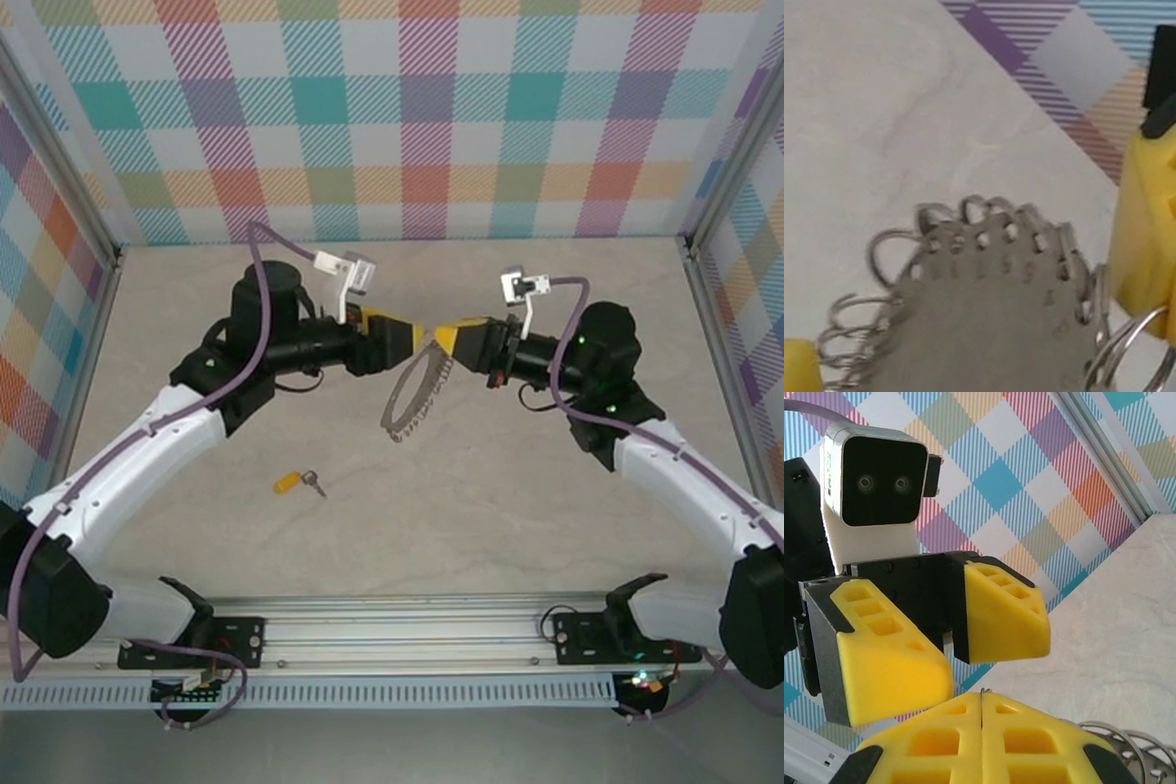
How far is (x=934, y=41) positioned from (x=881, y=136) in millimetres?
153

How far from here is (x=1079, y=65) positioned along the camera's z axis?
0.747 meters

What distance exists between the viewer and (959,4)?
0.782 m

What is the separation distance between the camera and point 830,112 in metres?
0.543

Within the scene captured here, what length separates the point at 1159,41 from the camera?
180 mm

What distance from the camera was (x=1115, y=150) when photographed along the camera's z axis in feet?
2.539

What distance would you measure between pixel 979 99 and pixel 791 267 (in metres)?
0.270

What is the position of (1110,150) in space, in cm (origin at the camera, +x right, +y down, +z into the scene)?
(14.6, -5.1, 77.7)

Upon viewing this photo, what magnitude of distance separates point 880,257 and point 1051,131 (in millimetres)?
268

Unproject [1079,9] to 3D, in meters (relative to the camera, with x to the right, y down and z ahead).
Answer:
(0.105, -0.197, 0.714)

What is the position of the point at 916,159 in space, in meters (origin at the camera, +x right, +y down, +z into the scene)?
(-0.051, -0.030, 0.567)

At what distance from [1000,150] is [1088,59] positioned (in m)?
0.178

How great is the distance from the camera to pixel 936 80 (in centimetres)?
63.7

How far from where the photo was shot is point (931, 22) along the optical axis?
2.233ft

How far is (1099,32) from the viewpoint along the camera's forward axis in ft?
2.352

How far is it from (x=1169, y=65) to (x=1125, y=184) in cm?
6.1

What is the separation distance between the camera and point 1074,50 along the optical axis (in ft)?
2.427

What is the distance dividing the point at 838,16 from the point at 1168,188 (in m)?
0.534
